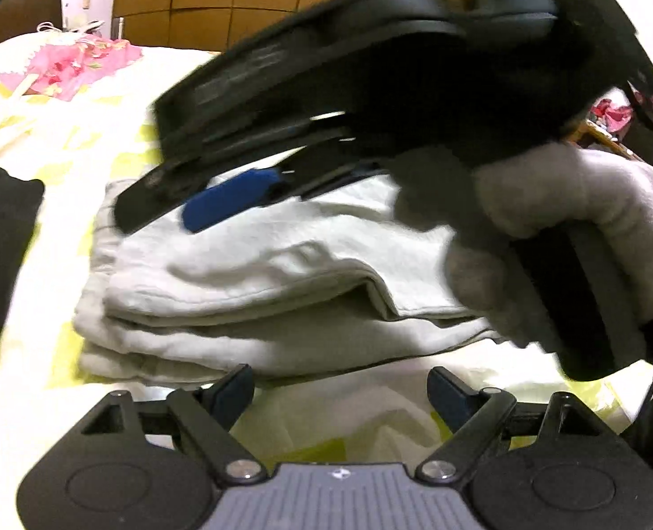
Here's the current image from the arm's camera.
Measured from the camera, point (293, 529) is 40 millimeters away.
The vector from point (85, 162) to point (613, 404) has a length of 567 millimeters.
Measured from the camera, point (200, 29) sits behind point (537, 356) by 1446 millimeters.
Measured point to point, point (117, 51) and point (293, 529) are 1266 millimeters apart.
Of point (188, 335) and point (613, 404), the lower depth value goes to point (188, 335).
